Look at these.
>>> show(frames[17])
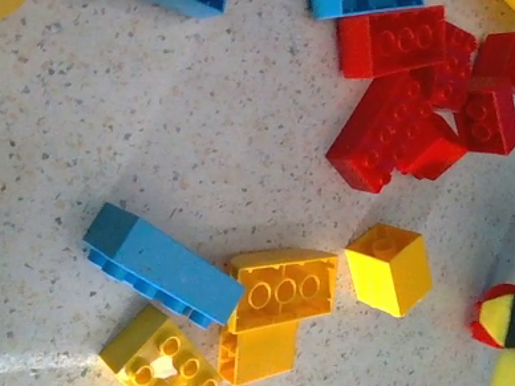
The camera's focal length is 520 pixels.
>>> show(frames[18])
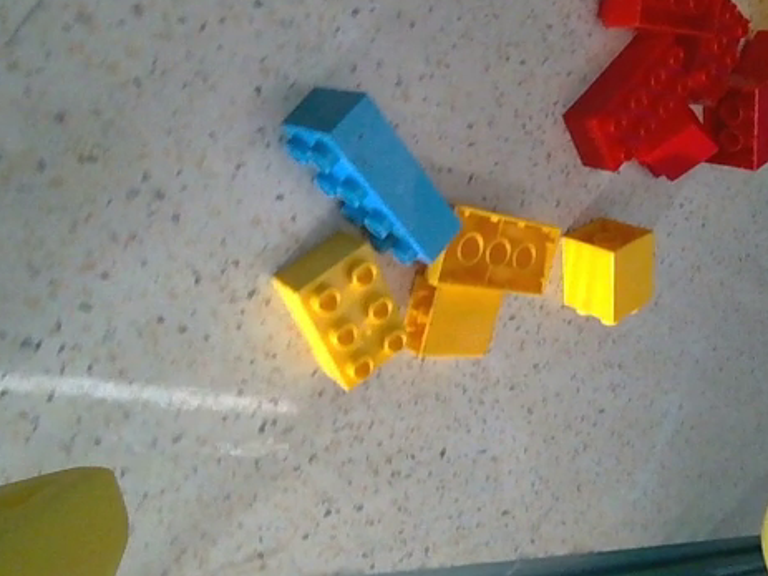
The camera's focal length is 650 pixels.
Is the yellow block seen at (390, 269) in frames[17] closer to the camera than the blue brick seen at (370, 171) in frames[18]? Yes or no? No
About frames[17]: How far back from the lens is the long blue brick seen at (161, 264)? 199 millimeters
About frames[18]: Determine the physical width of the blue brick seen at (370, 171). 28 millimeters
